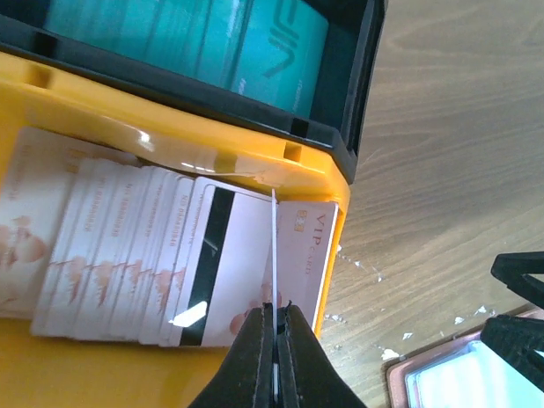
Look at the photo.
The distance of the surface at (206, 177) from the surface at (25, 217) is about 8.6 cm.
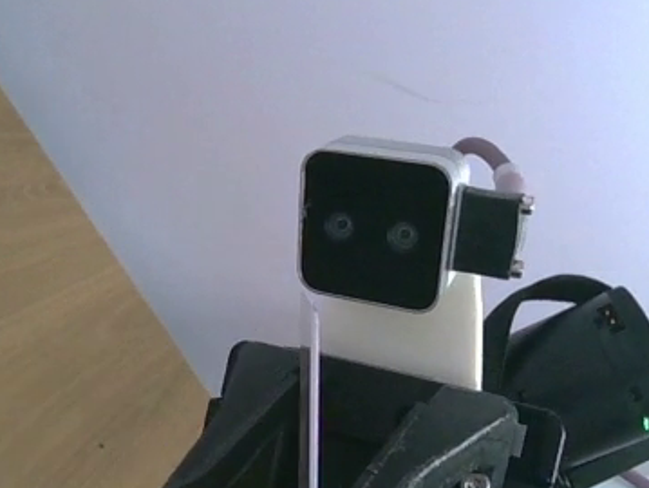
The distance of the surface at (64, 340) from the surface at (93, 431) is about 7.7 cm.
